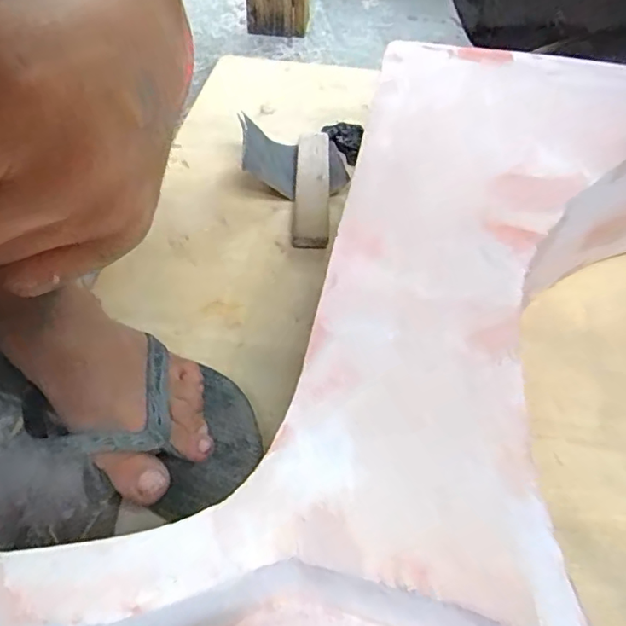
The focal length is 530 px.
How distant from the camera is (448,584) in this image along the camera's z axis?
0.761 feet

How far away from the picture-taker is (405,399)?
0.967ft

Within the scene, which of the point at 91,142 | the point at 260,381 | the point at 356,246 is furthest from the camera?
the point at 260,381

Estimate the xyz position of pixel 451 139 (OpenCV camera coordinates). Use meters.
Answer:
(0.125, -0.157, 0.475)

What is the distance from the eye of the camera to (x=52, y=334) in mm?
377

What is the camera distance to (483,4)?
833 millimetres

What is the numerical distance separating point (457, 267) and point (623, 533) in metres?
0.23

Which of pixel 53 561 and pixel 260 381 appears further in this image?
pixel 260 381

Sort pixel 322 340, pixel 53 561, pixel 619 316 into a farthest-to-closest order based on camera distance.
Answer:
pixel 619 316
pixel 322 340
pixel 53 561

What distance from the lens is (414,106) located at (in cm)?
50.7

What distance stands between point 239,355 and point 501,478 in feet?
0.88

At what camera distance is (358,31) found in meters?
1.02

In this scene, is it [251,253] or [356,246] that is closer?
[356,246]

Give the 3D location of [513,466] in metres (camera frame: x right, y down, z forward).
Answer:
(0.102, 0.078, 0.267)

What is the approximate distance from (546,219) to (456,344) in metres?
0.14

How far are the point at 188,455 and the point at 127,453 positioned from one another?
0.04 meters

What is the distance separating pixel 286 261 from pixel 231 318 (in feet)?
0.29

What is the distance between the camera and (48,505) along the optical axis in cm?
38.0

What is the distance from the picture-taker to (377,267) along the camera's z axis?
360mm

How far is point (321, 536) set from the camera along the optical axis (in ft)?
0.80

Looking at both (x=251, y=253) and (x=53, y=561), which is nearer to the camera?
(x=53, y=561)

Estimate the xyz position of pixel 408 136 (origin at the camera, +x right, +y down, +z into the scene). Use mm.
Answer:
(86, -158, 472)

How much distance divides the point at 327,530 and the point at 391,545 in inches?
1.19
